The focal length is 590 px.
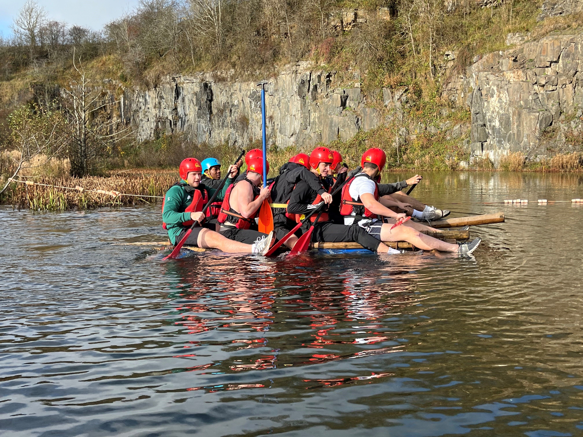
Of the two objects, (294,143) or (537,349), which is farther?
(294,143)

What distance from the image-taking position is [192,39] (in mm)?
57656

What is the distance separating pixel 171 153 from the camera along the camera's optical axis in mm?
53125

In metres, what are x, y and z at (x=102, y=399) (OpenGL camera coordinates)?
(-1.37, -1.32, -4.30)

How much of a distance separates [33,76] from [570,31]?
57.6 meters

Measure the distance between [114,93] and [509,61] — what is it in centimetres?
4437

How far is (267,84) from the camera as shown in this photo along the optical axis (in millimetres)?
45938

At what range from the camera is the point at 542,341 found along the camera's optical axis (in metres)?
5.25

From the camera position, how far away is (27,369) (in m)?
4.93

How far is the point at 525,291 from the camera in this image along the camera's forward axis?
23.3 ft

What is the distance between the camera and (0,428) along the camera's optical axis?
388 cm

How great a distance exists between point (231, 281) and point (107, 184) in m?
14.8

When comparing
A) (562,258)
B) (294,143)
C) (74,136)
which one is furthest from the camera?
(294,143)

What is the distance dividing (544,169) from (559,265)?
22.4 m

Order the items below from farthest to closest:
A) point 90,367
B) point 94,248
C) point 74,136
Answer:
1. point 74,136
2. point 94,248
3. point 90,367

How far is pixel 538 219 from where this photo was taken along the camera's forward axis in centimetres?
1359

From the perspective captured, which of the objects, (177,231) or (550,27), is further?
(550,27)

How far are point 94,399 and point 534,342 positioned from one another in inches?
145

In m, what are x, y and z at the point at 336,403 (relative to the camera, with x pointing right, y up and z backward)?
(0.31, -1.30, -4.15)

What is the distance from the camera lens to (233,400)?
14.0 feet

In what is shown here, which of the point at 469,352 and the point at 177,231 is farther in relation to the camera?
the point at 177,231

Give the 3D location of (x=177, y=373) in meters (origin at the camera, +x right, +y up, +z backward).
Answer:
(-0.92, -1.25, -4.79)

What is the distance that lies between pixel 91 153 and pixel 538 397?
90.4 feet
